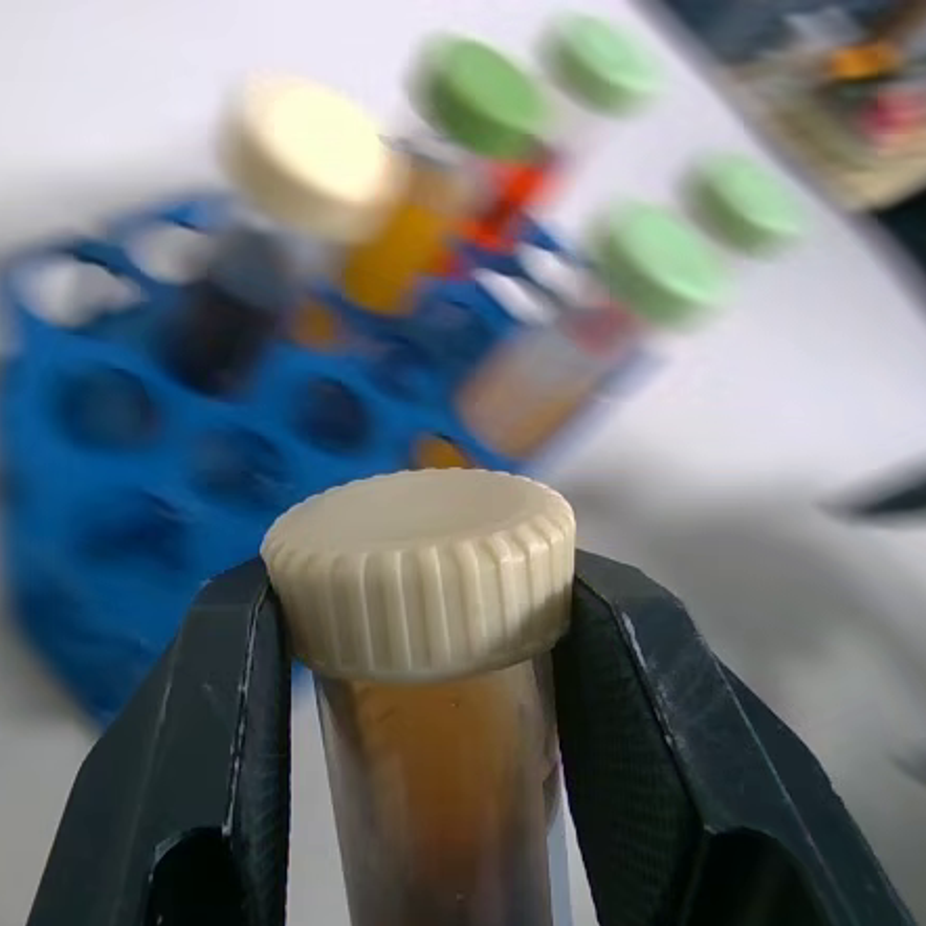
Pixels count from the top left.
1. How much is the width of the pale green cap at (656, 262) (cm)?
3.5
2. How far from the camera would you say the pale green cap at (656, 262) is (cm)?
19.9
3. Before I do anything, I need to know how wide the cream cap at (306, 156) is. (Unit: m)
0.038
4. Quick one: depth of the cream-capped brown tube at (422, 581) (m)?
0.081
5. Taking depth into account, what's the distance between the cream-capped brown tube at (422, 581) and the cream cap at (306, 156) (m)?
0.118
